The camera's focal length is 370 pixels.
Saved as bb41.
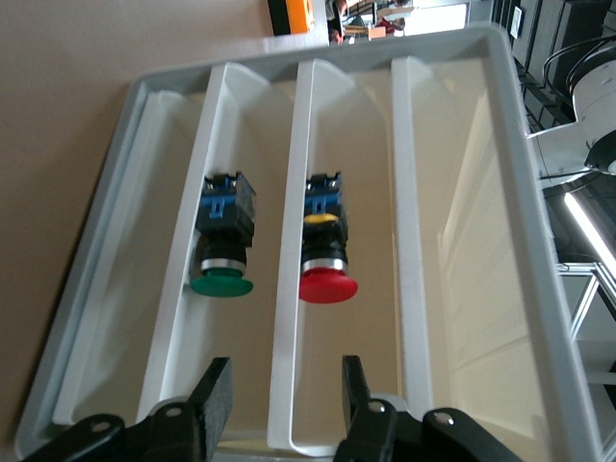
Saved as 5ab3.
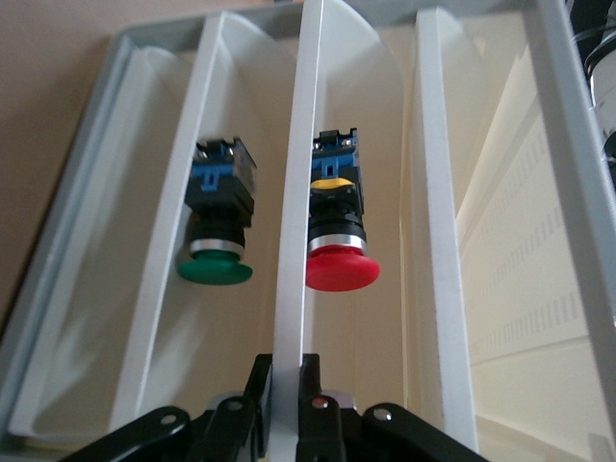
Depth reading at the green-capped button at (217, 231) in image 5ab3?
Looks like 7.6 inches.
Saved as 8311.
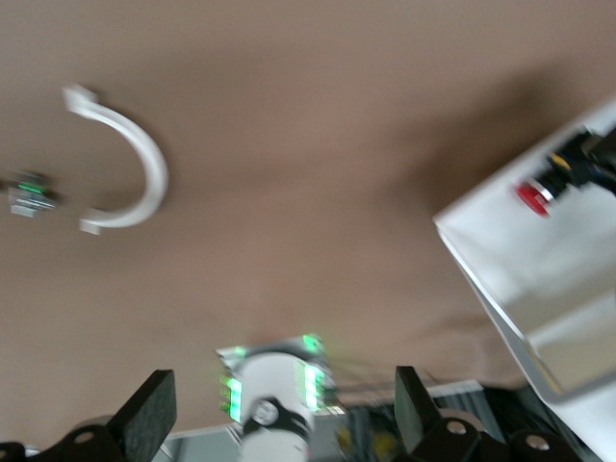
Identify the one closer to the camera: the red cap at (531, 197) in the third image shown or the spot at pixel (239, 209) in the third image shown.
The red cap at (531, 197) in the third image shown is closer to the camera.
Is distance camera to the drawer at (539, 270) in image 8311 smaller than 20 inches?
Yes.
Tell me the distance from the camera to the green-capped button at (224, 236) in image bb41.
Estimated at 9.3 inches.
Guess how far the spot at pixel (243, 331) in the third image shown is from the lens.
26.8 inches.
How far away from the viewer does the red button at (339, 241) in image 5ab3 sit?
The camera is 6.6 inches from the red button at (339, 241) in image 5ab3.
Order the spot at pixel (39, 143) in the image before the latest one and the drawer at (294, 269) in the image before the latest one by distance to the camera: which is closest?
The drawer at (294, 269) in the image before the latest one is closer.
